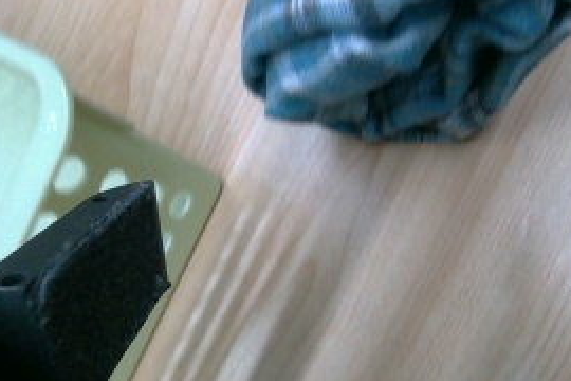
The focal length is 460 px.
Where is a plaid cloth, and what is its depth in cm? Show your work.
Position in the image: (400, 34)
Endpoints: (244, 42), (557, 42)
Apparent size = 557 − 244 = 313 px
True size ≈ 7.6 cm
Distance from the camera = focal length × true size / apparent size = 460 × 7.6 / 313 = 11.2 cm
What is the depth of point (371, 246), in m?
0.156
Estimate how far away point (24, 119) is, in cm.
22.3
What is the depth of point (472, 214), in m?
0.147
